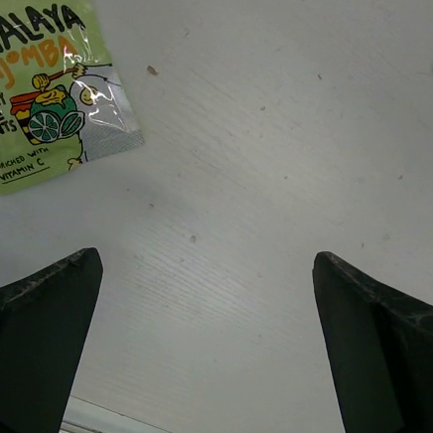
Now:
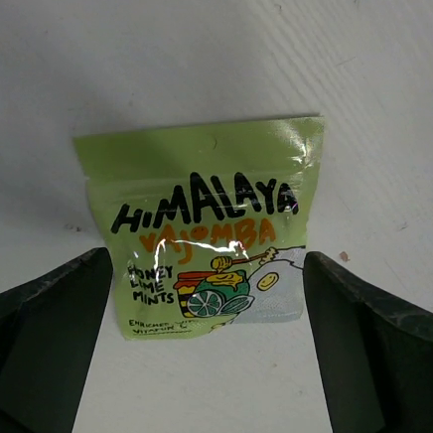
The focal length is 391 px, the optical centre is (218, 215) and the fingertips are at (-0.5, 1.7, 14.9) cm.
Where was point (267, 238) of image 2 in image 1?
[69, 53]
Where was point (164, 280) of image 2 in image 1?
[1, 108]
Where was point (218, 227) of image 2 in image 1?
[26, 49]
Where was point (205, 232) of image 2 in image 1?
[17, 56]
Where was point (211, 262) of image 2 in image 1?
[32, 82]
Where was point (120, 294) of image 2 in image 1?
out of view
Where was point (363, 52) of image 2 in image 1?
out of view
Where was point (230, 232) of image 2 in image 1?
[37, 52]
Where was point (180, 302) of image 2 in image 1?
[22, 128]
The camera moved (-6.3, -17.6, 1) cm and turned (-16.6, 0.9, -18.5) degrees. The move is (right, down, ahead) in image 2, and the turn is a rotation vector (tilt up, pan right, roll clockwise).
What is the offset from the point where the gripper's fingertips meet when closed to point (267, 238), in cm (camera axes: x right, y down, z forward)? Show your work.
In image 1: (69, 53)
Lens distortion: small
Corrected for the turn = (69, 53) rotated by (16.6, -0.9, 18.5) degrees = (123, -156)
Shift in y = -156 − 238 = -394 px
Pixels from centre = -156 − 215 = -371 px
Depth = (focal length × move down − pixels from centre × move ahead) ÷ shift = (391 × (-17.6) − (-371) × 1) ÷ (-394) = (-6881.6 − (-371)) ÷ (-394) = -6510.6 ÷ (-394) = 16.5 cm
Right of the camera = (x − centre x) × depth ÷ focal length = (267 − 218) × 16.5 ÷ 391 = 2.1 cm
Down from the camera = (y − centre y) × depth ÷ focal length = (238 − 215) × 16.5 ÷ 391 = 1.0 cm
Offset = (right, down, depth) − fingertips = (2.1, 1.0, 16.5) − (-0.5, 1.7, 14.9) = (2.6, -0.7, 1.6) cm
Would closing now pinch that exact spot? no
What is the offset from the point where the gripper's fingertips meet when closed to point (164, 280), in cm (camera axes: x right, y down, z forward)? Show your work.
In image 1: (1, 108)
Lens distortion: small
Corrected for the turn = (1, 108) rotated by (16.6, -0.9, 18.5) degrees = (29, -109)
Shift in y = -109 − 280 = -389 px
Pixels from centre = -109 − 215 = -324 px
Depth = (focal length × move down − pixels from centre × move ahead) ÷ shift = (391 × (-17.6) − (-324) × 1) ÷ (-389) = (-6881.6 − (-324)) ÷ (-389) = -6557.6 ÷ (-389) = 16.9 cm
Right of the camera = (x − centre x) × depth ÷ focal length = (164 − 218) × 16.9 ÷ 391 = -2.3 cm
Down from the camera = (y − centre y) × depth ÷ focal length = (280 − 215) × 16.9 ÷ 391 = 2.8 cm
Offset = (right, down, depth) − fingertips = (-2.3, 2.8, 16.9) − (-0.5, 1.7, 14.9) = (-1.8, 1.1, 2.0) cm
Would closing now pinch that exact spot? no
